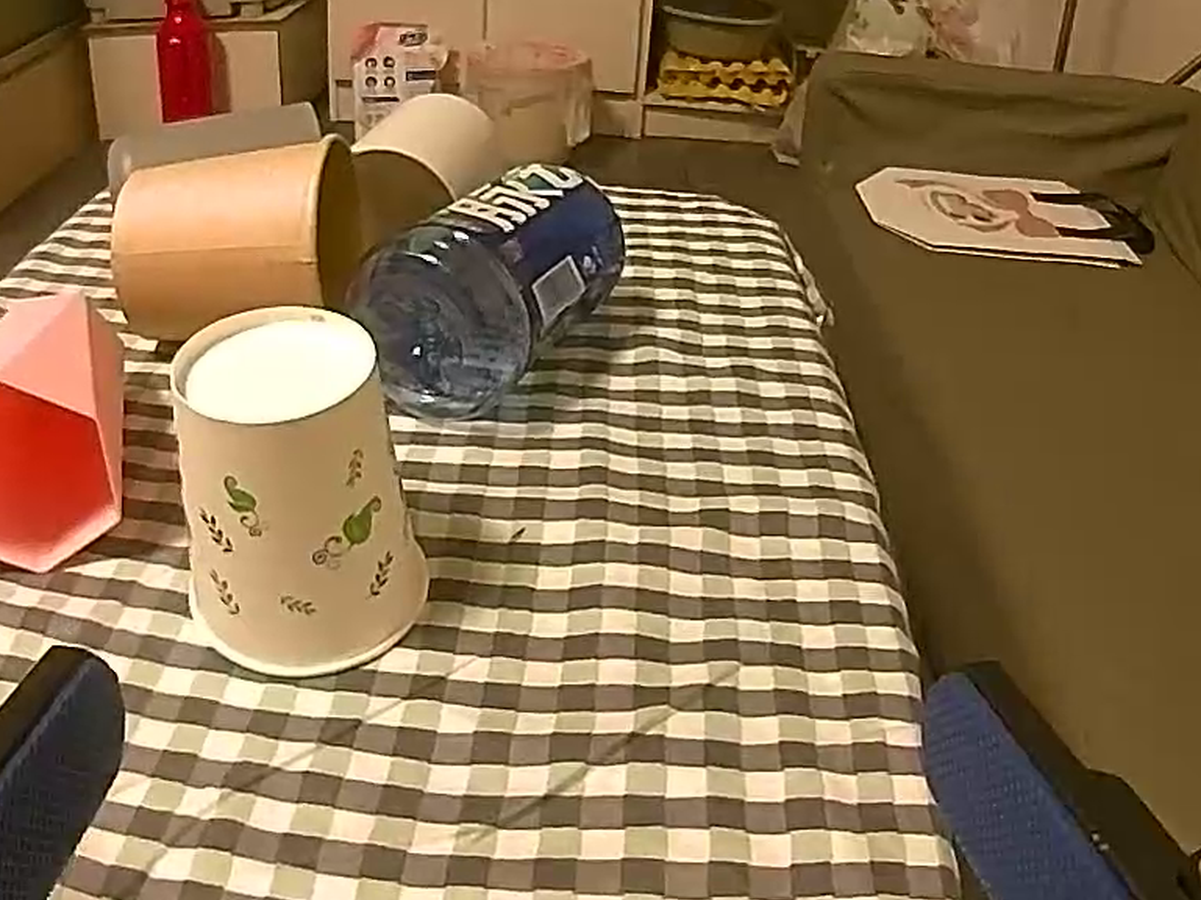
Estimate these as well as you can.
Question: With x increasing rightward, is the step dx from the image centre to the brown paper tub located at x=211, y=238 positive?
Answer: No.

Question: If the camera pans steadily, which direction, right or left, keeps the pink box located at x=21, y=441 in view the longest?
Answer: Left.

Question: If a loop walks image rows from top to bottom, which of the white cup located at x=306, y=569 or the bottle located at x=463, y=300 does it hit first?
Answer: The bottle.

